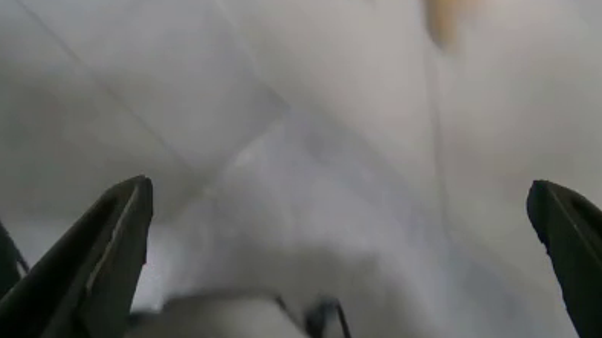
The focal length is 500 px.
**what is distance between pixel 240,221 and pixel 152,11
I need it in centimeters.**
37.8

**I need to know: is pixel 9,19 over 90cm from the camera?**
no

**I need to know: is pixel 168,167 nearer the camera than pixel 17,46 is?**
no

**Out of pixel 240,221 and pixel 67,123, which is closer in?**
pixel 67,123

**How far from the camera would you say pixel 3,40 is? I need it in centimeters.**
63.2

